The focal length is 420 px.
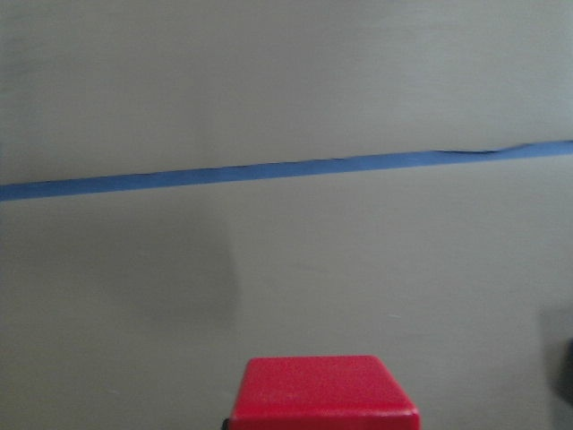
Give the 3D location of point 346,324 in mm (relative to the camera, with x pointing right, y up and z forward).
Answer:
(38, -67, 261)

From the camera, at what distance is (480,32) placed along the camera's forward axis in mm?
285

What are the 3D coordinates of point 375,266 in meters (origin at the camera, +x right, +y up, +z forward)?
(0.057, -0.031, 0.266)

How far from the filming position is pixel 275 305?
0.259 metres

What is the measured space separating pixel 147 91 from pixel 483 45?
0.228 meters

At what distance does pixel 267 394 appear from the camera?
4.69 inches

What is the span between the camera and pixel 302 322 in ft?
0.851

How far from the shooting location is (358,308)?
26.3 cm

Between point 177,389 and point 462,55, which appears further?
point 462,55

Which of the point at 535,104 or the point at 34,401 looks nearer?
the point at 34,401

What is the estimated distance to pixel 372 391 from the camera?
0.120m

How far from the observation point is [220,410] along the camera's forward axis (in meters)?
0.251

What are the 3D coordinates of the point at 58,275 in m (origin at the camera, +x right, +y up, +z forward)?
(-0.139, -0.035, 0.252)

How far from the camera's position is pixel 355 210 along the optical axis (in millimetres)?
268

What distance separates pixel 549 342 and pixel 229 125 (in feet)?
0.823

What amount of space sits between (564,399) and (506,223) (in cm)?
11.9

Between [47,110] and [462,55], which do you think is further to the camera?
[462,55]

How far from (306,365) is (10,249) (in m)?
0.209

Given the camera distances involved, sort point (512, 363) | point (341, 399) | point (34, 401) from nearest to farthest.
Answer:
1. point (341, 399)
2. point (34, 401)
3. point (512, 363)

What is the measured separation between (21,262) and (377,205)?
0.222 metres

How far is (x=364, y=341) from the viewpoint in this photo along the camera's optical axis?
0.261m

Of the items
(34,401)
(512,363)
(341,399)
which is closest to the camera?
(341,399)

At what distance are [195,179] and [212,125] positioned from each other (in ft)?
0.119
